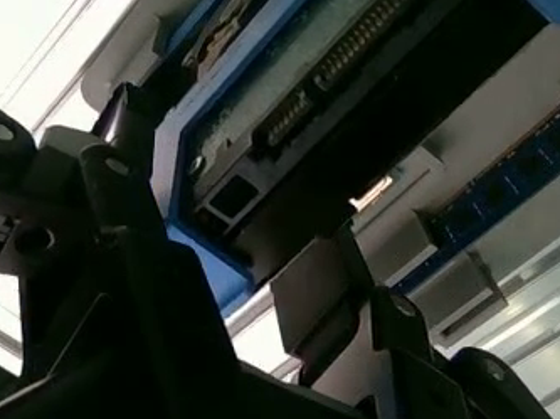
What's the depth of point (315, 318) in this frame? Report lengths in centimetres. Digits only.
12.9
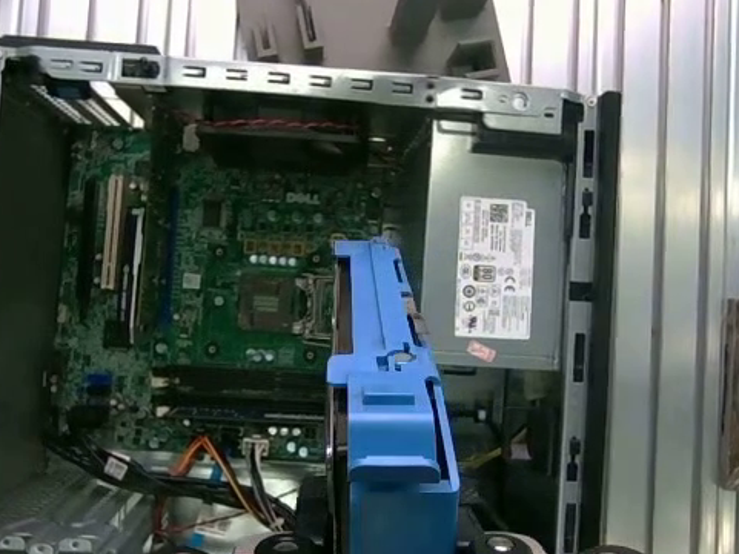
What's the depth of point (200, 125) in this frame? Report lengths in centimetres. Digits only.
33.0
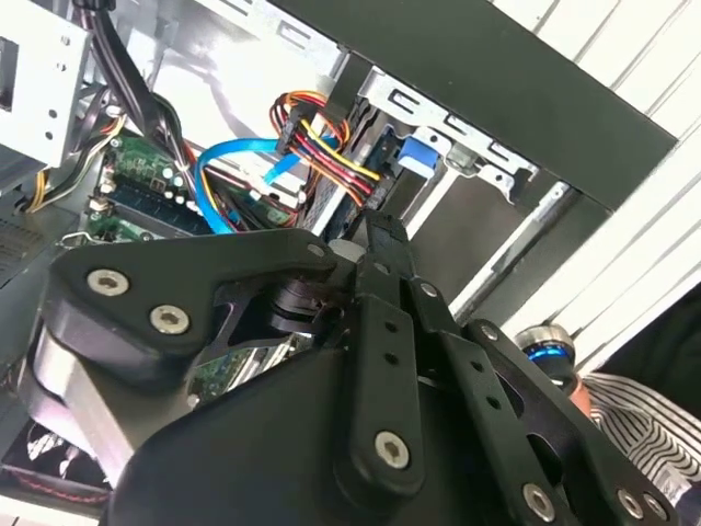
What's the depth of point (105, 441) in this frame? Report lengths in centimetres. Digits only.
6.5
